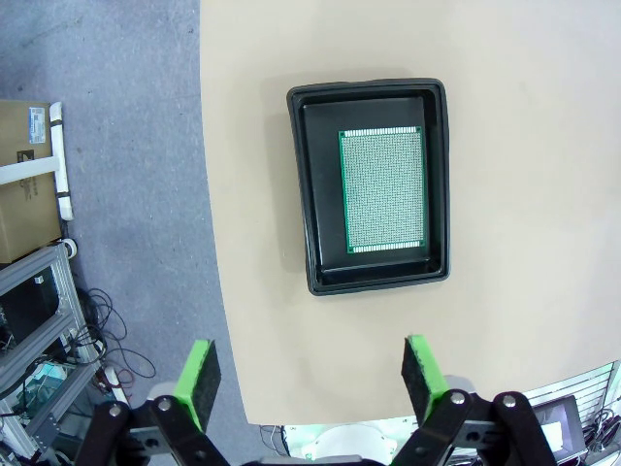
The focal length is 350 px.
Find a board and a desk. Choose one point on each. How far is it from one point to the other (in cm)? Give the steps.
Board: at (383, 190), depth ≈ 32.9 cm
Desk: at (524, 116), depth ≈ 30.8 cm
Difference across the image ≈ 17.7 cm
Depth difference = 32.9 - 30.8 = 2.1 cm
Straight-line distance = sqrt(difference across the image^2 + depth difference^2) = sqrt(17.7^2 + 2.1^2) = 17.8 cm
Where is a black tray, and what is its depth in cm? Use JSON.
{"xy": [323, 194], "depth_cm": 33.0}
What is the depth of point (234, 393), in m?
1.482
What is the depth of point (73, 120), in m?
1.105
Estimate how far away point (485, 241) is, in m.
0.347
